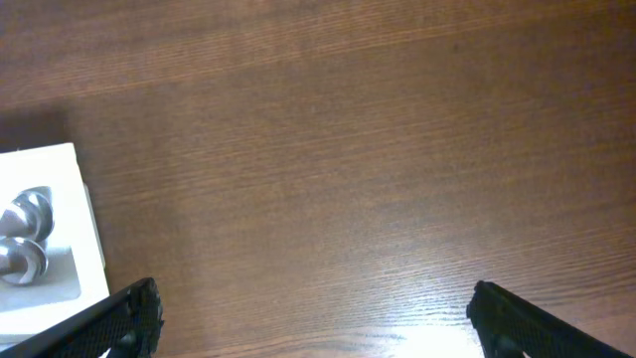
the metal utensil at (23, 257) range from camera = 25.2 centimetres
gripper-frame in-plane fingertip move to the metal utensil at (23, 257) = 23.1 centimetres to the left; 9.0 centimetres down
